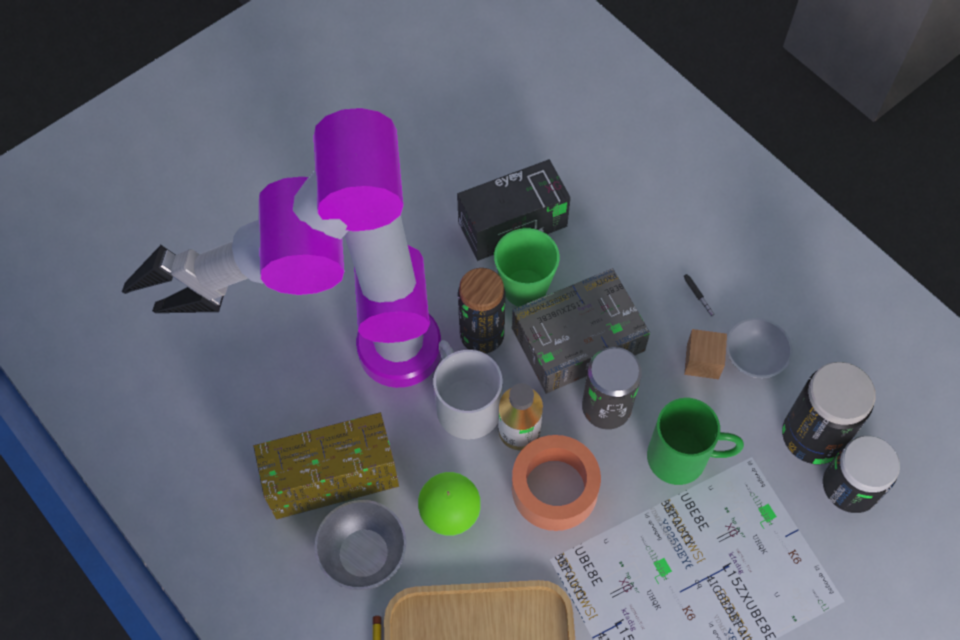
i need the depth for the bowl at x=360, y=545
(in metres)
1.51 meters.
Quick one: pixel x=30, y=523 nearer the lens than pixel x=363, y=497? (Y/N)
N.
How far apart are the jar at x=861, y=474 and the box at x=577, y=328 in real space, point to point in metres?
0.40 meters.
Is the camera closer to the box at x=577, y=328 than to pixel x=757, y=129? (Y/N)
Y.
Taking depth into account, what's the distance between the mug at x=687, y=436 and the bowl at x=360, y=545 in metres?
0.44 meters.
